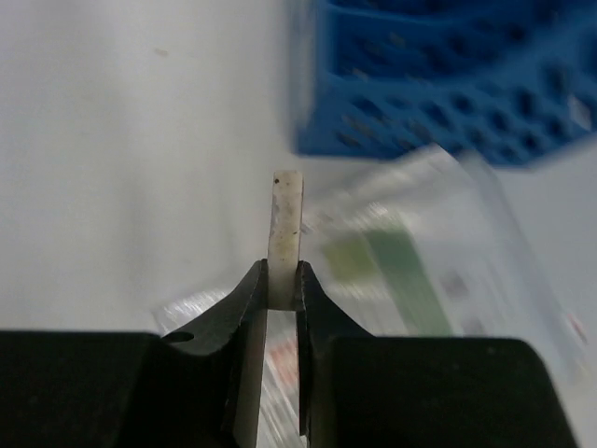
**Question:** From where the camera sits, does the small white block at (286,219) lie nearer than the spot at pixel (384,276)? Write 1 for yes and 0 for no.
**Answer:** 1

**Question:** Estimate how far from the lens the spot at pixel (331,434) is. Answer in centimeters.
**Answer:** About 4.1cm.

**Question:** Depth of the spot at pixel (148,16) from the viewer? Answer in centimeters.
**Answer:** Somewhere near 35.7cm.

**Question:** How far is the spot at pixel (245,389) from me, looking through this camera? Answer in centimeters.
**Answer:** Roughly 8.3cm from the viewpoint.

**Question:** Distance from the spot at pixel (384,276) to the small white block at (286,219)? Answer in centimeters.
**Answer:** It comes to 22.8cm.

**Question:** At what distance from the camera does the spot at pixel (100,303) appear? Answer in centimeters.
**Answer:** 30.3cm, roughly.

